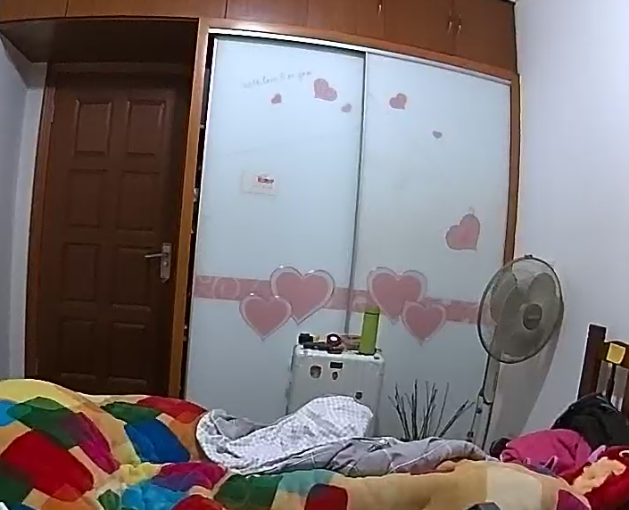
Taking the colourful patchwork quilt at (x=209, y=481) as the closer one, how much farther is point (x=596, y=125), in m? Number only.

0.94

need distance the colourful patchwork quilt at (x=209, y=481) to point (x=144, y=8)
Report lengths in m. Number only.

2.13

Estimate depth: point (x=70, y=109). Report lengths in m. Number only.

2.82

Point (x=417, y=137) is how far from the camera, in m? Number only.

2.52

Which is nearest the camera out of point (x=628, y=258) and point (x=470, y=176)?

point (x=628, y=258)

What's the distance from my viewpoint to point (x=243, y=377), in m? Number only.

2.38

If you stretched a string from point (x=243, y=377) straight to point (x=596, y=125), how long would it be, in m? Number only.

1.86

